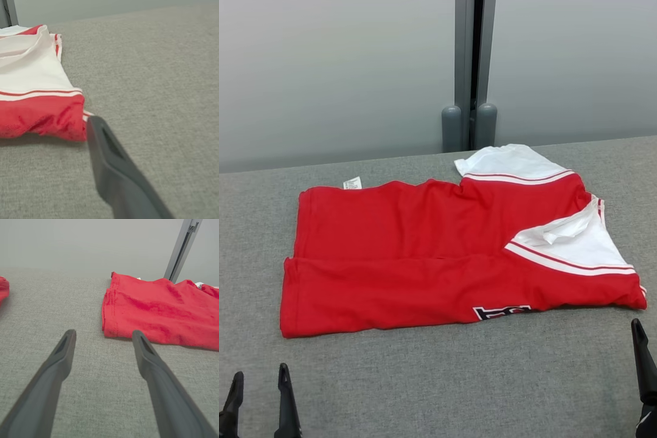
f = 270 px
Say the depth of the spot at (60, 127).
177 mm
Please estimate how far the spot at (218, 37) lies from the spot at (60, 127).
227 mm
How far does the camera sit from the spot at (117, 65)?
272 mm
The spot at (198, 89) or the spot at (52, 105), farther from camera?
The spot at (198, 89)
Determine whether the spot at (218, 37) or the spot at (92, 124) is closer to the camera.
The spot at (92, 124)
